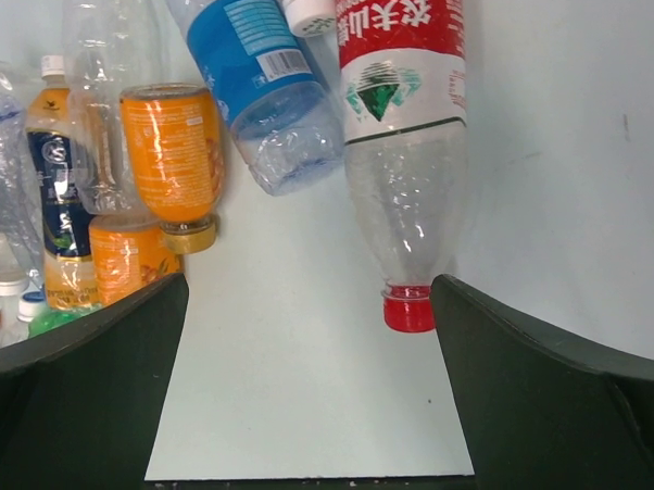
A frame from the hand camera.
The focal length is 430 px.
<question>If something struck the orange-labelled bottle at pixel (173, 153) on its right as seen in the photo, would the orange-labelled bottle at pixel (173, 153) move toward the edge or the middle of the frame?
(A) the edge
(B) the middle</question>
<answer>(A) the edge</answer>
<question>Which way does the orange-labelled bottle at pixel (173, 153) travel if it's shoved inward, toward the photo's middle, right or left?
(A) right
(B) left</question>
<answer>(A) right</answer>
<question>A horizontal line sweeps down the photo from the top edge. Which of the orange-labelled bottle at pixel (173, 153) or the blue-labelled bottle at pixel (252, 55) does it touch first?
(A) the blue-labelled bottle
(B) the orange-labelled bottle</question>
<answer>(A) the blue-labelled bottle</answer>
